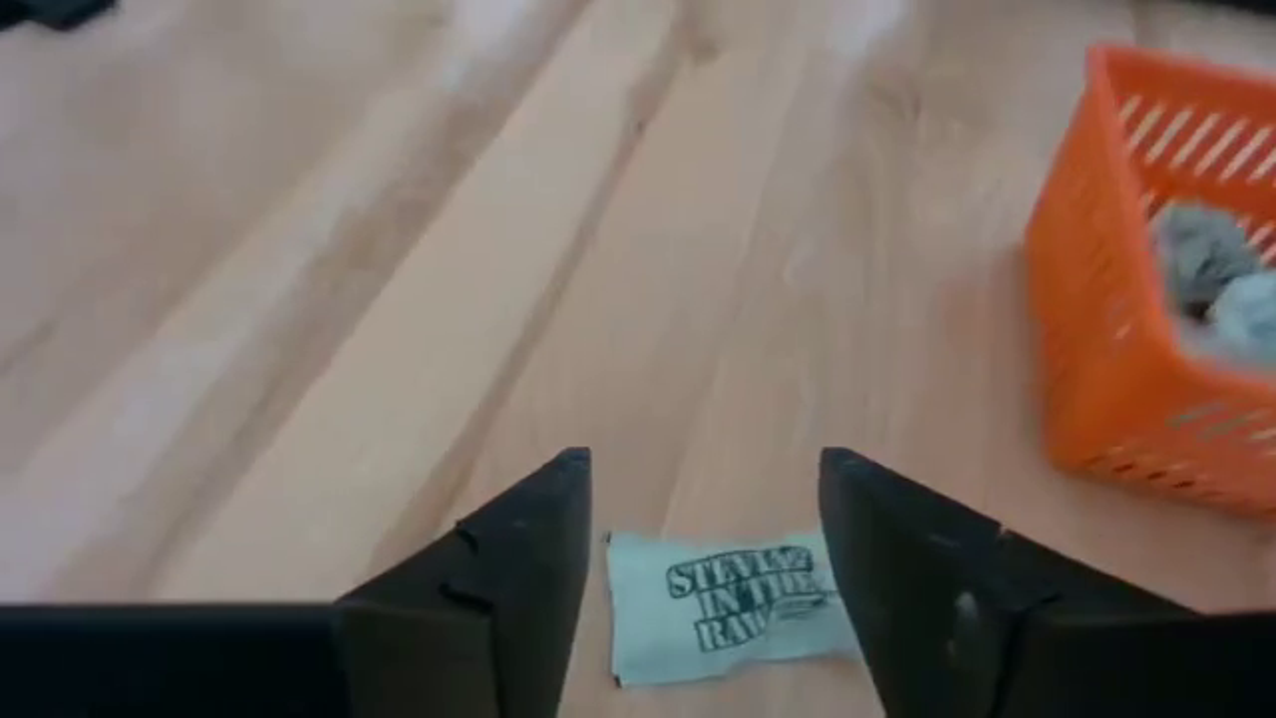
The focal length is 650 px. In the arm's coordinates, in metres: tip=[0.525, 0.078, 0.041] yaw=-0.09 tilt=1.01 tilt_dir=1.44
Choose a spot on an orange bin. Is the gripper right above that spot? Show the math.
Orange bin: pixel (1159, 415)
Where the gripper would land: (678, 557)
Gap right in the picture ≈ 0.095 m
Gap up in the picture ≈ 0.020 m
Picture right, in the arm's axes = (cos(yaw), sin(yaw)) = (cos(-0.09), sin(-0.09)) = (0.996, -0.090)
Picture up, in the arm's axes = (-sin(yaw), cos(yaw)) = (0.090, 0.996)
Move = gap right × picture right + gap up × picture up = 0.095 × (0.996, -0.090) + 0.020 × (0.090, 0.996) = (0.096, 0.011) m
Target = tip + move = (0.525, 0.078) + (0.096, 0.011) = (0.621, 0.089) m
Length of the move = √(0.096² + 0.011²) = 0.097 m
Lined up (within 0.02 m)? 0.097 ≥ 0.02, so no
